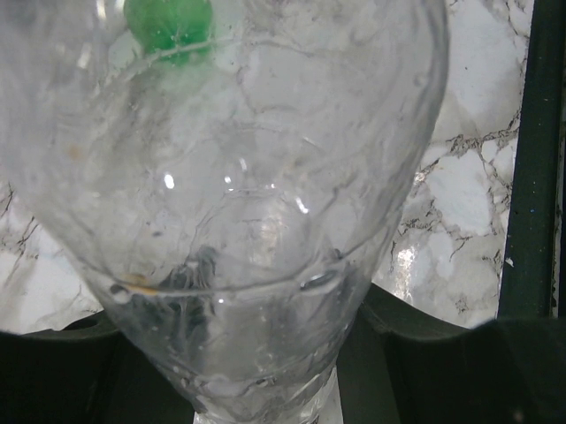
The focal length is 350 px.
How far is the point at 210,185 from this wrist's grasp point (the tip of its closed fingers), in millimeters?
90

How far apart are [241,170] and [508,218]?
0.166m

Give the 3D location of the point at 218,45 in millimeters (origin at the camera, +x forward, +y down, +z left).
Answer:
(263, -130, 51)

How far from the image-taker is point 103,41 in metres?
0.266

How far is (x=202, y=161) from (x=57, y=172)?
9.6cm

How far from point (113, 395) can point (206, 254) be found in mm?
139

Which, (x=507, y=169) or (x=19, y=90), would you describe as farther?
(x=19, y=90)

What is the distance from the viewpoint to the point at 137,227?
21.1cm

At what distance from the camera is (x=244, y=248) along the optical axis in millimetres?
202

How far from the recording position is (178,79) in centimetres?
25.1

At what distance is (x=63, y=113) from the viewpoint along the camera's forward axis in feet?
0.793

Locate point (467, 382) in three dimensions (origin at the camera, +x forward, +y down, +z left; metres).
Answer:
(0.043, 0.021, -0.023)

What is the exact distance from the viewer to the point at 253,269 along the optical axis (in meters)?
0.197

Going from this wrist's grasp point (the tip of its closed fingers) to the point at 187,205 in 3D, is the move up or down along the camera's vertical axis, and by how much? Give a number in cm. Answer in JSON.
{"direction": "up", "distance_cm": 2.5}

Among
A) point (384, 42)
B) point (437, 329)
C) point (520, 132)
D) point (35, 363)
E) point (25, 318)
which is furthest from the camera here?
point (384, 42)

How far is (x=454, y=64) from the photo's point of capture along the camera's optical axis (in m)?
0.253

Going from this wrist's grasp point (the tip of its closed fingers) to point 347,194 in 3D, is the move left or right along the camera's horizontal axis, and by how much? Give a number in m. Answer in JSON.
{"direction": "right", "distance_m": 0.045}

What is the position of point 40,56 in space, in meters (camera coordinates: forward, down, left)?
(0.260, -0.121, 0.186)

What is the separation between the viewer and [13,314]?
0.621 feet

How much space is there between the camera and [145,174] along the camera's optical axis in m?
0.223

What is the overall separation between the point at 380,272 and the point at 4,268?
218 mm

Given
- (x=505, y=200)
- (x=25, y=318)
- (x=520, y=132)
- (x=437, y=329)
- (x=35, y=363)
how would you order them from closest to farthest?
(x=35, y=363)
(x=437, y=329)
(x=25, y=318)
(x=505, y=200)
(x=520, y=132)

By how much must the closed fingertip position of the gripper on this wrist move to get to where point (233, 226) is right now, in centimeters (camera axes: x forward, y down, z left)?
(5.9, -1.3, 2.4)

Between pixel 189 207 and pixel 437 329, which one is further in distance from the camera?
pixel 189 207

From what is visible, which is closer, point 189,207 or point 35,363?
point 35,363

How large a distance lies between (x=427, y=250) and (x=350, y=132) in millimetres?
91

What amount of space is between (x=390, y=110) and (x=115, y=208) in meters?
0.194
